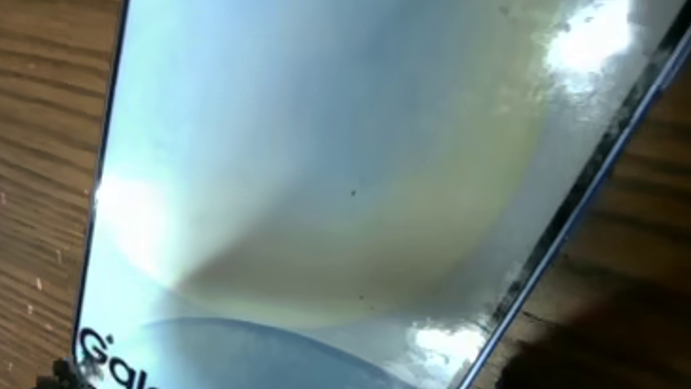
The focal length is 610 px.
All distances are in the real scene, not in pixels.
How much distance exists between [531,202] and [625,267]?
18mm

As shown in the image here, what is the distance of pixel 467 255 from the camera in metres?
0.08

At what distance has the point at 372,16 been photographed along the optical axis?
0.257 feet

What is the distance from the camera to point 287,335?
0.10 metres

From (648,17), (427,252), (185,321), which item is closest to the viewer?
(648,17)

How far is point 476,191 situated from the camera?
80mm

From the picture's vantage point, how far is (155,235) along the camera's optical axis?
111 millimetres

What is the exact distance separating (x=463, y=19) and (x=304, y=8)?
0.02 m

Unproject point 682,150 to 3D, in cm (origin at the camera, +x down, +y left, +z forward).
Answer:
(-0.5, -4.0, 7.6)

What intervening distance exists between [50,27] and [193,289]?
2.33 inches

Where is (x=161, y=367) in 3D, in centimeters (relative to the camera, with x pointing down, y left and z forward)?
(3.5, 3.7, 12.2)

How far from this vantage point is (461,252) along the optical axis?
0.275 feet

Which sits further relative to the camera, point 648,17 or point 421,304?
point 421,304

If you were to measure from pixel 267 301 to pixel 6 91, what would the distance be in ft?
0.25

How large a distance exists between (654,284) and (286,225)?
0.05 m

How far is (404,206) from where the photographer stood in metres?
0.09

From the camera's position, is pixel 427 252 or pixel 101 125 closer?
pixel 427 252

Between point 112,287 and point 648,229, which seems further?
point 112,287

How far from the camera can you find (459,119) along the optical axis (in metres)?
0.08

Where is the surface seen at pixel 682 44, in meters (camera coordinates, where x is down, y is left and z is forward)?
(-0.016, -0.035, 0.065)

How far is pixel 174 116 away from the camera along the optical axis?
10.0 centimetres

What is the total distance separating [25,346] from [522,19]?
151 millimetres

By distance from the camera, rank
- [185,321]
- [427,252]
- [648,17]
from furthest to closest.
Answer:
1. [185,321]
2. [427,252]
3. [648,17]
